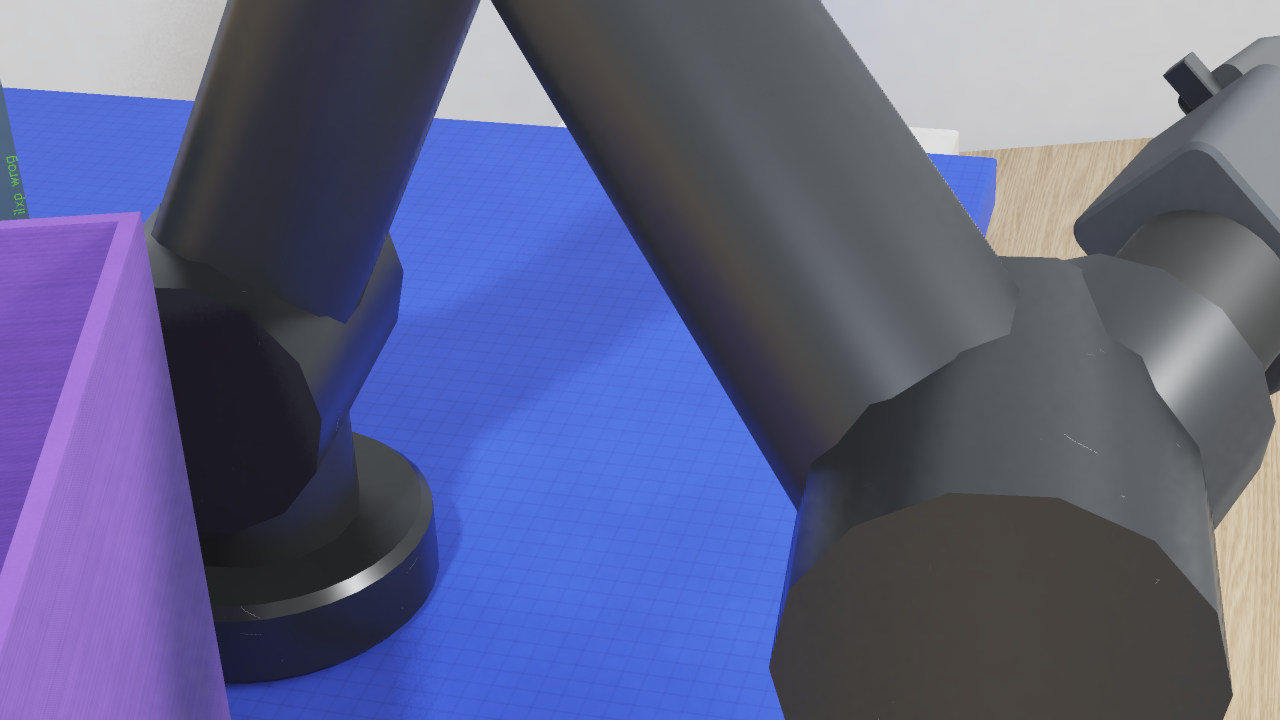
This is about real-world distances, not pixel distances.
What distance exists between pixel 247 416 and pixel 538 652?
0.476ft

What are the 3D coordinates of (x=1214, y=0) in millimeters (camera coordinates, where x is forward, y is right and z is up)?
(3204, 856, 536)

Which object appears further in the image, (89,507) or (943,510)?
(89,507)

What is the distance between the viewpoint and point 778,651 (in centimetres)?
48.0

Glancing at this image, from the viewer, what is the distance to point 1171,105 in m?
3.284

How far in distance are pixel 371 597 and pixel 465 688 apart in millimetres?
48

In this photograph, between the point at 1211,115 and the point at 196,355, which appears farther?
the point at 196,355

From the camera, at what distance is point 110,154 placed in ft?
3.969

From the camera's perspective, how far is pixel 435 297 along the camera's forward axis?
1.044 m

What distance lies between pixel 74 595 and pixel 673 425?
17.44 inches

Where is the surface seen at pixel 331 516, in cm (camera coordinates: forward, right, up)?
(80.1, -11.5, -5.8)

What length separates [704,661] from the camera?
789 millimetres

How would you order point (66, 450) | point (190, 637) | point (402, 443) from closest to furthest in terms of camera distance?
point (66, 450), point (190, 637), point (402, 443)

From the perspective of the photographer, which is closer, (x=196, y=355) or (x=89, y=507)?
(x=89, y=507)

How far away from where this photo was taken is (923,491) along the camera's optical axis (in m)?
0.457

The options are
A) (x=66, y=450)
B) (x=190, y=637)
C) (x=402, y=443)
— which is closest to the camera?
(x=66, y=450)

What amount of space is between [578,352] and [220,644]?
0.270 metres

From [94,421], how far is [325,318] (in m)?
0.203

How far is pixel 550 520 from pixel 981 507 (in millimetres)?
436

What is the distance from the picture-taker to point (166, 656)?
0.624 meters

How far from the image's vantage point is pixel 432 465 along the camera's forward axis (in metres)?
0.913

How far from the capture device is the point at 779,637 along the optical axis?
1.569 feet

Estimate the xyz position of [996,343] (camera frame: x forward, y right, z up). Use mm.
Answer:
(505, 84, 4)
